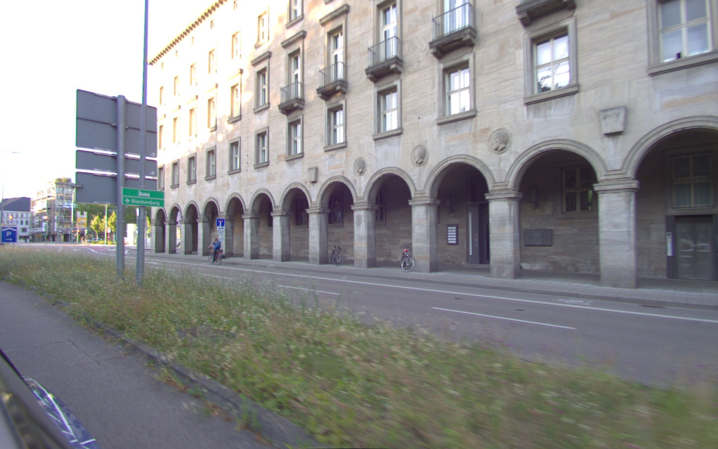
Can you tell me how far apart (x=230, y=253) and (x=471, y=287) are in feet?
69.0

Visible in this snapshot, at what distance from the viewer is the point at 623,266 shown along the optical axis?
11.6m

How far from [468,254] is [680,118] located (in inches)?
386

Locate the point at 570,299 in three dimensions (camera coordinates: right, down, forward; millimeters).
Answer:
(5985, 2051, 10300)

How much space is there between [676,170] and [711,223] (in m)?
2.14

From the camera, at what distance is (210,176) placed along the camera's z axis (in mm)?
30356

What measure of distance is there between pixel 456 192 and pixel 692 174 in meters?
9.07

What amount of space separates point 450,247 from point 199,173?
901 inches

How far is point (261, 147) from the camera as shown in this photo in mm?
26247

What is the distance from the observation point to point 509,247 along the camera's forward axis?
14078 mm

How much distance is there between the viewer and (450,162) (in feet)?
51.8

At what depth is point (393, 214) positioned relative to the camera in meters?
22.1

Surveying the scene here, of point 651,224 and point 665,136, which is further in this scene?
point 651,224

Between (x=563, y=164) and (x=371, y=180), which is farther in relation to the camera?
(x=371, y=180)

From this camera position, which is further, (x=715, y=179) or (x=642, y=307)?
(x=715, y=179)

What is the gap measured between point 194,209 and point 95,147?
25348 millimetres

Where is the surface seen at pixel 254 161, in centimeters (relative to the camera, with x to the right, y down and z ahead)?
(-692, -418, 2605)

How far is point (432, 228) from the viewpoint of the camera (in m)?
16.6

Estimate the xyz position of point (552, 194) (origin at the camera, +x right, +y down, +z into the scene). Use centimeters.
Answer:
(866, -121, 1622)

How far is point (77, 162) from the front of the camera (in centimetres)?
968

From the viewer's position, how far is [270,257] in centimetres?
2955

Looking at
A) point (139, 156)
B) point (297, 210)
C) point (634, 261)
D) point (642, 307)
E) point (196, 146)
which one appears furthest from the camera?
point (196, 146)

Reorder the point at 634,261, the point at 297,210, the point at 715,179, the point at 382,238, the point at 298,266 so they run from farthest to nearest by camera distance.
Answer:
the point at 297,210 → the point at 382,238 → the point at 298,266 → the point at 715,179 → the point at 634,261
